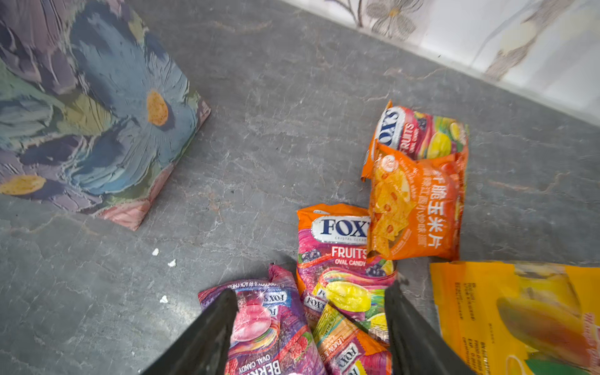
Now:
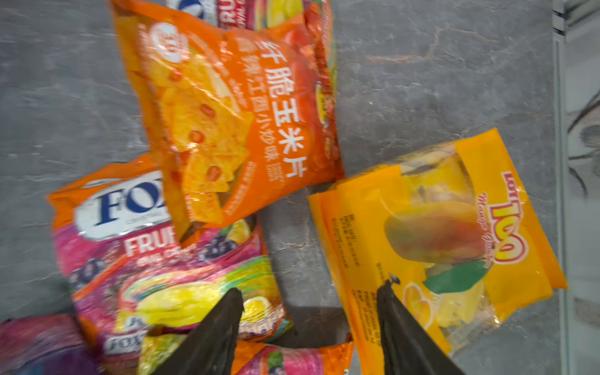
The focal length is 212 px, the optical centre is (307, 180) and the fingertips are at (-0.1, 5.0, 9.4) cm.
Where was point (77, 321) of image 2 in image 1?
[296, 278]
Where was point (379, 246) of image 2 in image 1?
[492, 313]
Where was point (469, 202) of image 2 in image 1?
[576, 315]
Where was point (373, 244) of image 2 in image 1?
[487, 310]
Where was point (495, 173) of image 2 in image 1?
out of view
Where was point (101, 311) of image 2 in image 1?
[311, 278]
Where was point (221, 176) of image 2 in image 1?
[392, 231]
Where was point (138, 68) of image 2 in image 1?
[370, 170]
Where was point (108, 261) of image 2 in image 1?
[321, 254]
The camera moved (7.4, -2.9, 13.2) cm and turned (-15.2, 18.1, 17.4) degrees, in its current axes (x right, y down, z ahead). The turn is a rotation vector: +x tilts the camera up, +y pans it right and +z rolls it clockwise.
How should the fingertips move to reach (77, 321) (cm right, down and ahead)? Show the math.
In image 1: (296, 278)
Lens distortion: small
Corrected for the turn = (296, 278) rotated by (15.2, -18.1, -17.4) degrees = (251, 228)
Disparity in x = 251 - 77 = 174 px
Pixels from centre = 251 - 307 = -56 px
Depth = (focal length × move right - pixels from centre × move ahead) / disparity = (212 × 7.4 - (-56) × 13.2) / 174 = (1568.8 - (-739.2)) / 174 = 2308 / 174 = 13.3 cm
Right of the camera ≈ -14.5 cm
Down from the camera ≈ 8.3 cm
From the fingertips = (right, down, depth) - fingertips = (-14.5, 8.3, 13.3) - (-0.1, 5.0, 9.4) = (-14.4, 3.3, 3.9) cm
Between the fingers? no
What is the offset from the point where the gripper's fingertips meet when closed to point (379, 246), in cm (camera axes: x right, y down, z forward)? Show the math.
In image 1: (492, 313)
Lens distortion: small, but non-square pixels can throw off triangulation
Estimated depth ≈ 13.6 cm
Right of the camera ≈ 4.6 cm
Down from the camera ≈ 4.0 cm
From the fingertips = (right, down, depth) - fingertips = (4.6, 4.0, 13.6) - (-0.1, 5.0, 9.4) = (4.7, -1.0, 4.2) cm
Between the fingers? no
